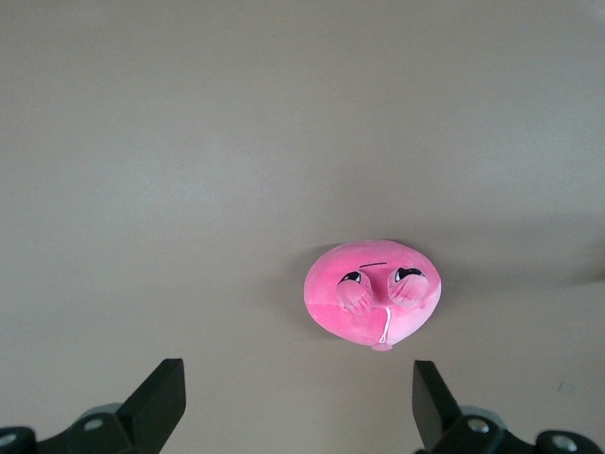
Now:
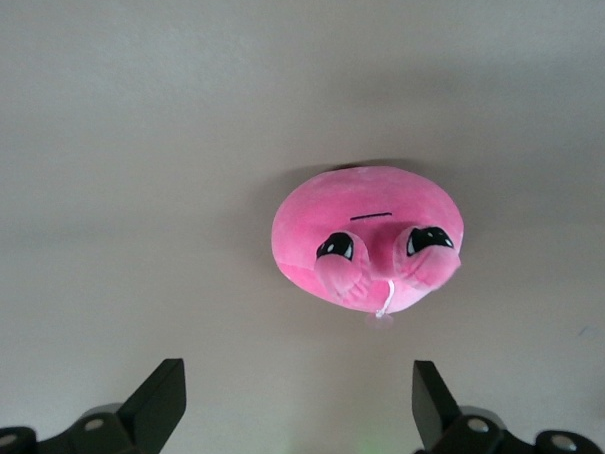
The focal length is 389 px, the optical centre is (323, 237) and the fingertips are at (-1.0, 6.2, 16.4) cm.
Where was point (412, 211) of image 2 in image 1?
[400, 262]
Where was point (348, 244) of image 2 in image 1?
[357, 275]
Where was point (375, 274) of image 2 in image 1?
[376, 302]
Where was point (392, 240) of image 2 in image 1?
[386, 277]
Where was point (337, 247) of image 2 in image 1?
[350, 277]
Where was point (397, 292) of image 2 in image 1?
[392, 317]
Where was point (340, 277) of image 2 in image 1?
[352, 291]
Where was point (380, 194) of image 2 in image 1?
[379, 252]
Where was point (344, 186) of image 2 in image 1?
[355, 248]
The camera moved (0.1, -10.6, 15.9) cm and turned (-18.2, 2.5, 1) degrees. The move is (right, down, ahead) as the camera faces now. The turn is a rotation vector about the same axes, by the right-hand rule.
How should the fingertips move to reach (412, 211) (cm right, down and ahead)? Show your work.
Match in image 1: (400, 262)
Lens distortion: small
With the camera's turn undone = (400, 262) rotated by (18.2, -2.5, -1) degrees = (384, 135)
Shift in y = 135 - 211 = -76 px
Pixels from centre = 135 - 237 = -102 px
Depth = (focal length * move down - pixels from centre * move ahead) / shift = (389 * (-10.6) - (-102) * 15.9) / (-76) = (-4123.4 - (-1621.8)) / (-76) = -2501.6 / (-76) = 32.9 cm
Right of the camera = (x - centre x) * depth / focal length = (412 - 323) * 32.9 / 389 = 7.5 cm
Down from the camera = (y - centre y) * depth / focal length = (211 - 237) * 32.9 / 389 = -2.2 cm
From the fingertips = (right, down, depth) - fingertips = (7.5, -2.2, 32.9) - (-1.0, 6.2, 16.4) = (8.5, -8.4, 16.5) cm
Would the fingertips close on that exact spot? no
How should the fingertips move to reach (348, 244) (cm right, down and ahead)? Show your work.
Match in image 1: (357, 275)
Lens distortion: small
With the camera's turn undone = (357, 275) rotated by (18.2, -2.5, -1) degrees = (340, 149)
Shift in y = 149 - 244 = -95 px
Pixels from centre = 149 - 237 = -88 px
Depth = (focal length * move down - pixels from centre * move ahead) / shift = (389 * (-10.6) - (-88) * 15.9) / (-95) = (-4123.4 - (-1399.2)) / (-95) = -2724.2 / (-95) = 28.7 cm
Right of the camera = (x - centre x) * depth / focal length = (348 - 323) * 28.7 / 389 = 1.8 cm
Down from the camera = (y - centre y) * depth / focal length = (244 - 237) * 28.7 / 389 = 0.5 cm
From the fingertips = (right, down, depth) - fingertips = (1.8, 0.5, 28.7) - (-1.0, 6.2, 16.4) = (2.8, -5.7, 12.3) cm
Would the fingertips close on that exact spot? no
